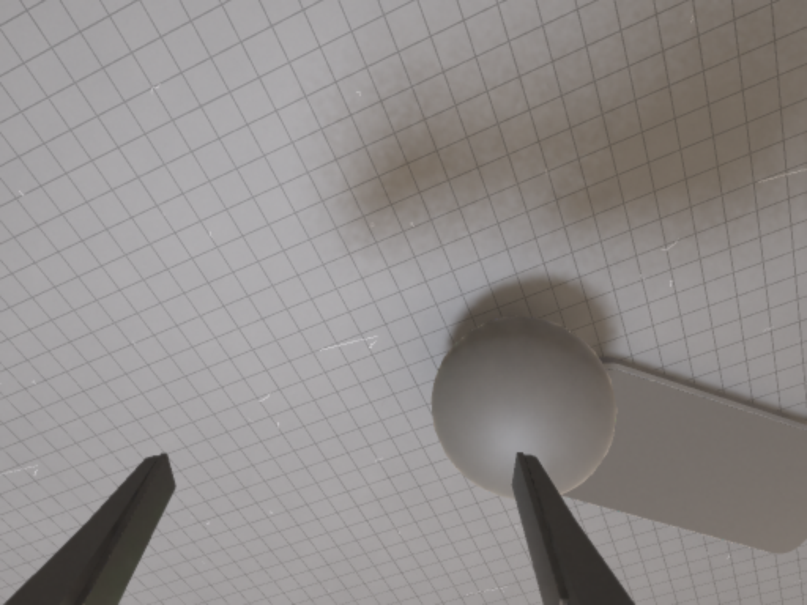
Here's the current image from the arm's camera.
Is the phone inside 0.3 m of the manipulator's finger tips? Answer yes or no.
yes

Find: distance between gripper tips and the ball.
0.074 m

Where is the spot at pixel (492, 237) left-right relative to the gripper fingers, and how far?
right by 0.048 m

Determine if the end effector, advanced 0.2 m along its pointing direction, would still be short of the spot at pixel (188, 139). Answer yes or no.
no

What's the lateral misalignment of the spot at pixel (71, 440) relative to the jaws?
left by 0.143 m

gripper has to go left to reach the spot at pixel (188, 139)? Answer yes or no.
yes

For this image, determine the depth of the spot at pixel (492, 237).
0.195 m

